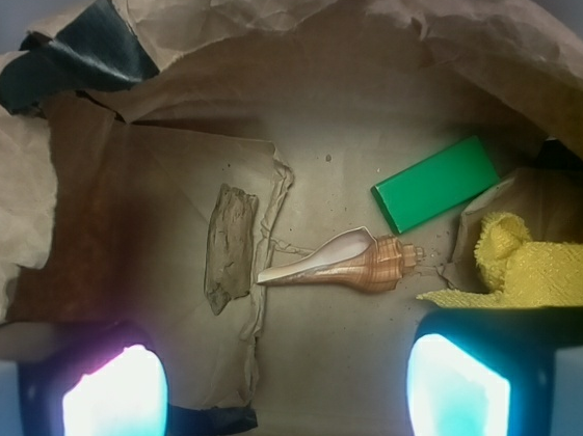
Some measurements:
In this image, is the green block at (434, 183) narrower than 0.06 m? Yes
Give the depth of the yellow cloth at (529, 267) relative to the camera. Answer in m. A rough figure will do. 0.14 m
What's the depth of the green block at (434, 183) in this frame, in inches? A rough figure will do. 7 in
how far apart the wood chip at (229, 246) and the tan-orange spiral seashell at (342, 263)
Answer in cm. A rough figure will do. 6 cm
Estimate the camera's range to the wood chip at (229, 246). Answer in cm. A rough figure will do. 18 cm
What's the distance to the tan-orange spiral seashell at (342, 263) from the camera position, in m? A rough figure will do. 0.17 m
